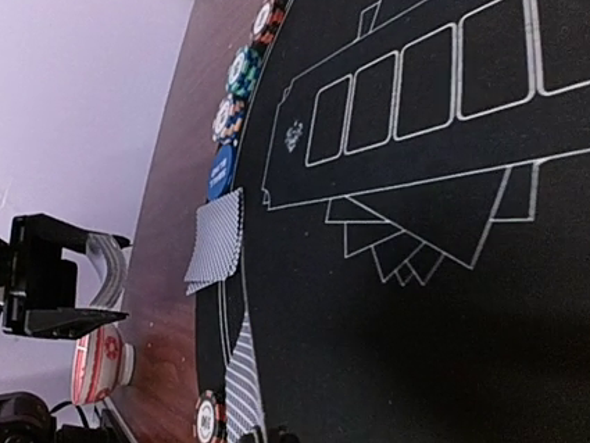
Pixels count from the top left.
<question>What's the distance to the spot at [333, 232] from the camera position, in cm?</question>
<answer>21.6</answer>
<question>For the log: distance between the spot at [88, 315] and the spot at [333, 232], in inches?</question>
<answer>8.5</answer>
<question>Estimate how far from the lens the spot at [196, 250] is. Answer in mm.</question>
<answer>373</answer>
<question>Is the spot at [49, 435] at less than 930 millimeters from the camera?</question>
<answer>yes</answer>
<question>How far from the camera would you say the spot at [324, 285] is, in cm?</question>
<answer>21.1</answer>
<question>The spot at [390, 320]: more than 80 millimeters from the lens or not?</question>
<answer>yes</answer>
